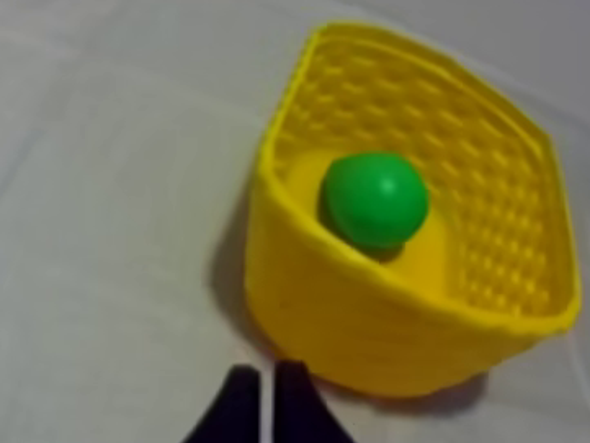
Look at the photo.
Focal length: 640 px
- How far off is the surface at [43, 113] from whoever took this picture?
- 14.6 inches.
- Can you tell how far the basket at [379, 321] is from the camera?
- 10.5 inches.
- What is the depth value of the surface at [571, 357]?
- 16.5 inches.
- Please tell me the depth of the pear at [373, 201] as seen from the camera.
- 14.3 inches.
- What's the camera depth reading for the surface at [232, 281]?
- 13.6 inches.
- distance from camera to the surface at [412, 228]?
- 14.7 inches.
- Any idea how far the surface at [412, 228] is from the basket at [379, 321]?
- 4.7 inches.
